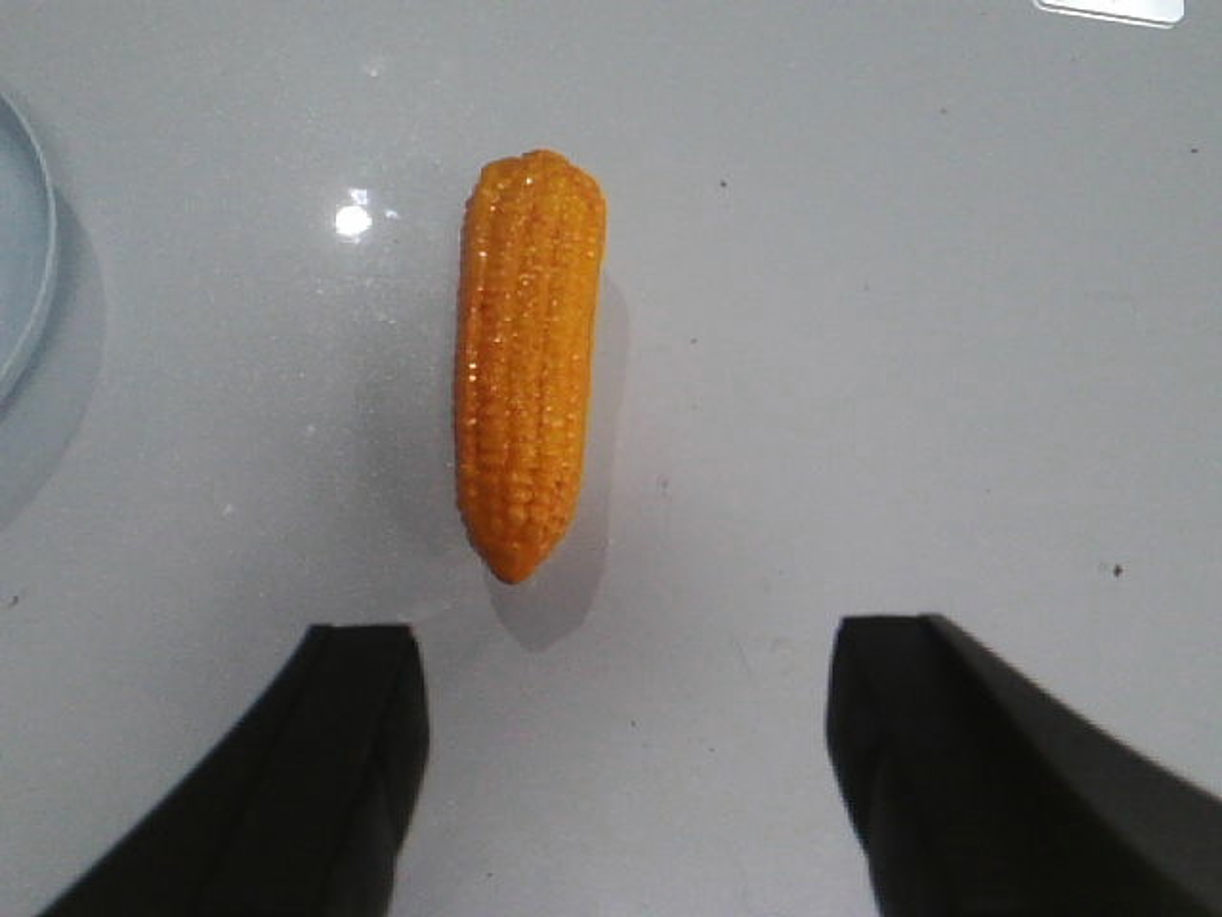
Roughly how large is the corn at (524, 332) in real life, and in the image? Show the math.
Real size ~ 13.5 cm
Endpoints: (500, 577), (542, 151)
Apparent size = sqrt((542 - 500)**2 + (577 - 151)**2) = 428 px
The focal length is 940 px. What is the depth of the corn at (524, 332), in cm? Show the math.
Distance = focal length * real size / apparent size = 940 * 13.5 / 428 = 29.6 cm
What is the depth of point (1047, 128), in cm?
37.1
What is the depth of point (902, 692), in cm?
9.7
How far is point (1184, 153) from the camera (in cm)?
37.2
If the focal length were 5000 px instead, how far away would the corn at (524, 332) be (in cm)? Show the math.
Distance = focal length * real size / apparent size = 5000 * 13.5 / 428 = 157.7 cm
